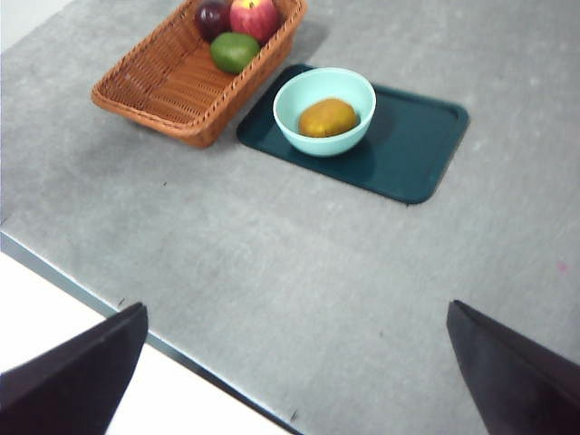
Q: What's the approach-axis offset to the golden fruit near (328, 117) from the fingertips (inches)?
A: Estimated 14.9 in.
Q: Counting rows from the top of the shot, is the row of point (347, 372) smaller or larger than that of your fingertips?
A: The row number is larger for point (347, 372).
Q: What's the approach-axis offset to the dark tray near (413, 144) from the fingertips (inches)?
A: Estimated 15.4 in.
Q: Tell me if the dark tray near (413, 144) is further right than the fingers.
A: yep
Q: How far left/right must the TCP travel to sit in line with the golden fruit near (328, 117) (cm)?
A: Roughly 3.6 cm to the right for the golden fruit near (328, 117).
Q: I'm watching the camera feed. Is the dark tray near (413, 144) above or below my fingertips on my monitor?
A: The dark tray near (413, 144) appears above the fingertips in the shot.
